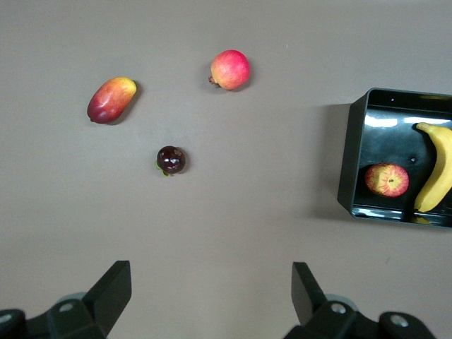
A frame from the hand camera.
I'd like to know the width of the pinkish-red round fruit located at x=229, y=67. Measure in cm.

7.9

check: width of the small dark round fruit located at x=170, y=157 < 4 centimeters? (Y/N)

N

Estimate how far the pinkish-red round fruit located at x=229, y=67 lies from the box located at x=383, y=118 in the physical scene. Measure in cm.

34.9

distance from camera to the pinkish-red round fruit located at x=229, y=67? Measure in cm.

53.0

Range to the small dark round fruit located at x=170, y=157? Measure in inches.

22.5

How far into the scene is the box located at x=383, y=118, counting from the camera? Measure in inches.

23.1

